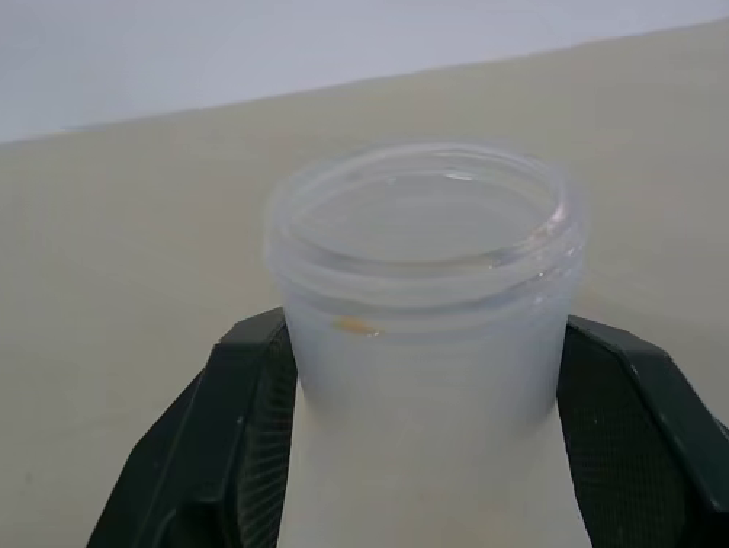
Determine whether the point at (376,202) or the point at (498,316) is closer to the camera.

point at (498,316)

distance from the point at (376,202) to the bottle seen at (421,305) in metres? Digits only.

0.032

how far between the point at (240,457) and the point at (552,403)
Answer in metres. Digits only.

0.052

How far does the camera sit from the bottle seen at (421,305) in metres? Digits only.

0.075

How far does the camera sit from the point at (334,403) in metres? Digits only.

0.085

Find out if the point at (478,278) is farther than 0.055 meters from the camera
Write 1 for yes and 0 for no.

1

From the camera's point of view, is the point at (552,403) more than 0.18 meters away? Write 1 for yes and 0 for no.

0

